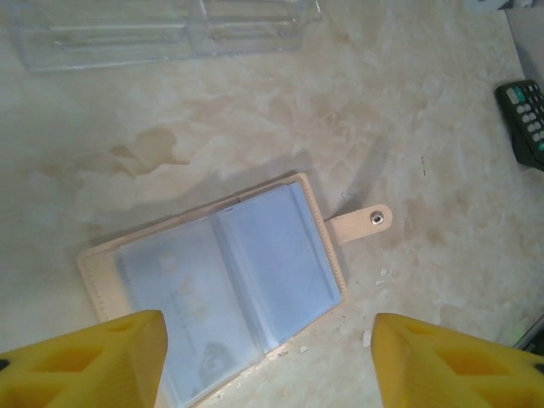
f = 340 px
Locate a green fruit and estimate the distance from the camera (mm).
not found

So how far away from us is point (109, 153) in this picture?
approximately 191 millimeters

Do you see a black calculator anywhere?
yes

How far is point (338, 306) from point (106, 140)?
approximately 197 millimeters

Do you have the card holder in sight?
yes

